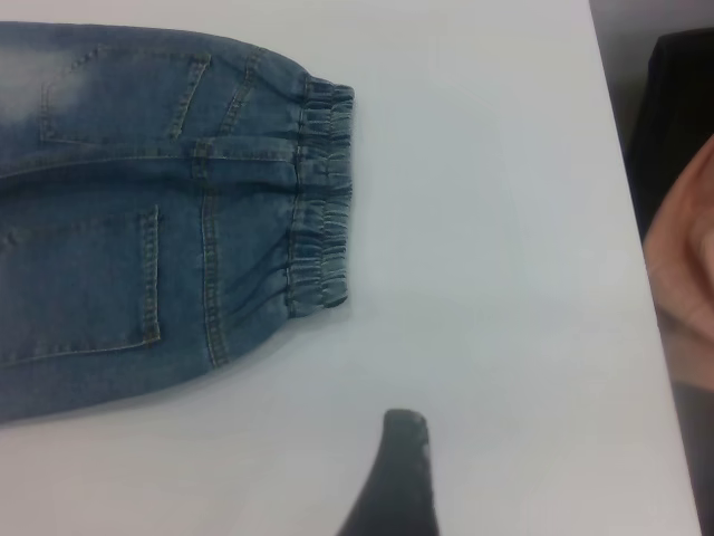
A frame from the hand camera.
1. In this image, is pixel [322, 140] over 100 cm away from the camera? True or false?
false
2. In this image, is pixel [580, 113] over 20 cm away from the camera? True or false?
true
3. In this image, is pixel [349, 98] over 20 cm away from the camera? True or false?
true
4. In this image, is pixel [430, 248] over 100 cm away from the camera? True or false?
false
